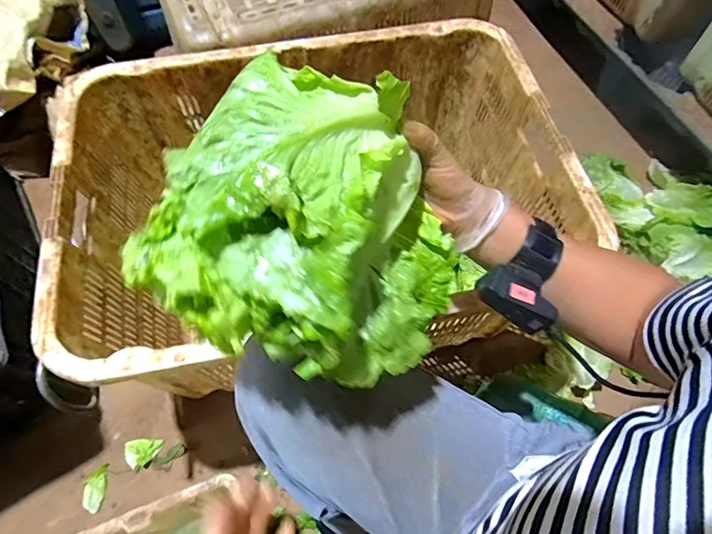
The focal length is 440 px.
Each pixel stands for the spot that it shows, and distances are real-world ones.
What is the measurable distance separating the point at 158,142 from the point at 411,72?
1.490 feet

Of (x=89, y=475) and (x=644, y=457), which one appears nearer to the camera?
(x=644, y=457)

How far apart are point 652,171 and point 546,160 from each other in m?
0.59

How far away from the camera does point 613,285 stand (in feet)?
1.30

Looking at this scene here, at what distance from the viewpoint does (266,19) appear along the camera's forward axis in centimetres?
70.9

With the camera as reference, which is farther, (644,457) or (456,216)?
(456,216)

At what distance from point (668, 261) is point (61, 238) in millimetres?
1033

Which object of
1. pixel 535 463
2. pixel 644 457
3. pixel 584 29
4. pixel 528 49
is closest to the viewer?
pixel 644 457

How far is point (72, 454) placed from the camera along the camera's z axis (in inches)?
29.34

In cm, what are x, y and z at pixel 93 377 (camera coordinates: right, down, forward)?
(-26.8, 11.3, 44.9)

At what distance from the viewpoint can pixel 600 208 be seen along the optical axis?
0.54 m

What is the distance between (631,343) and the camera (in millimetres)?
394

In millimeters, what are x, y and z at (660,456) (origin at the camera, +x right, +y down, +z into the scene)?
(147, 91, 211)

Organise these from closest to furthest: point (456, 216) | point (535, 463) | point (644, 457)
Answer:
point (644, 457) → point (456, 216) → point (535, 463)

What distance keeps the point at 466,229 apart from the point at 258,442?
271 millimetres

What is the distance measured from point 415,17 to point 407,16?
0.02 m

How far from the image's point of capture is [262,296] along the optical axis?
0.857 feet

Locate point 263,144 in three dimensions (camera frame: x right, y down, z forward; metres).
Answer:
(-0.060, -0.079, 0.284)

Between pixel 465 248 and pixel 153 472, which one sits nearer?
pixel 465 248

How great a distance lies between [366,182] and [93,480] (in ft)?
2.46

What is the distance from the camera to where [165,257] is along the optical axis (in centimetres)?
27.8

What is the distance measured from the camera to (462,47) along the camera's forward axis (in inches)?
28.21

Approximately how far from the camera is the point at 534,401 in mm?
573
